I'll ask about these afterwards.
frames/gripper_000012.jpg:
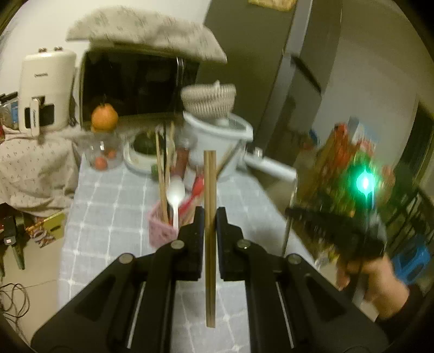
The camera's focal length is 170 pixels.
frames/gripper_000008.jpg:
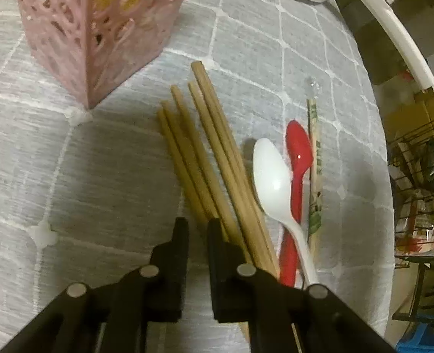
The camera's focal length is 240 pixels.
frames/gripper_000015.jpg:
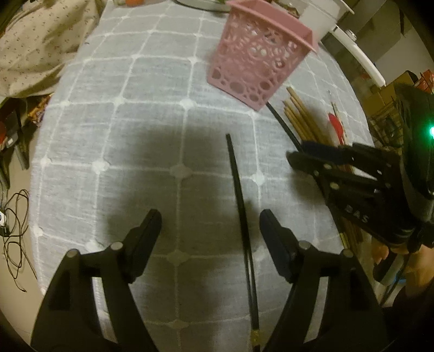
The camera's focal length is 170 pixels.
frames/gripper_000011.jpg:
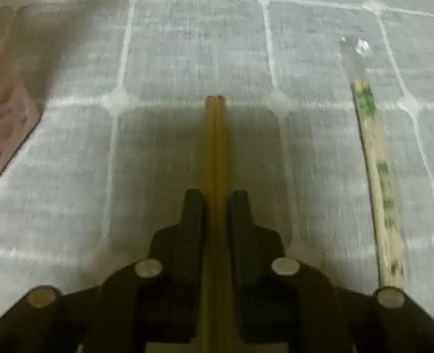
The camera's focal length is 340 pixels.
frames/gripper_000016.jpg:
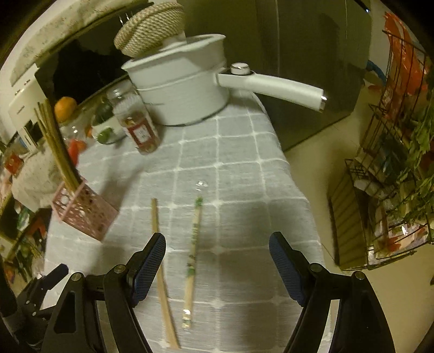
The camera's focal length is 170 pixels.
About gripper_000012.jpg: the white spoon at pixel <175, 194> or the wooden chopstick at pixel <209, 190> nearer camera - the wooden chopstick
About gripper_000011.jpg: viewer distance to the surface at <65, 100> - 14 cm
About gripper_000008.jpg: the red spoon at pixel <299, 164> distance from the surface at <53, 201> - 16 cm
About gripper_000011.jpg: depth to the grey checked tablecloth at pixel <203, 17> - 16 cm
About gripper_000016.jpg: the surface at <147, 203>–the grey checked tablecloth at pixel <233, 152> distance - 17 cm
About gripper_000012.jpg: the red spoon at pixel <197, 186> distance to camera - 30 cm
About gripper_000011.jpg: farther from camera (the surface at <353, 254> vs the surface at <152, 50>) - the surface at <152, 50>
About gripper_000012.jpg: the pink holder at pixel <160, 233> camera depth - 27 cm
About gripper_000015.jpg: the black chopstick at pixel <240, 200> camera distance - 14 cm
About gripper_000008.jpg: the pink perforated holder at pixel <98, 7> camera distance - 6 cm
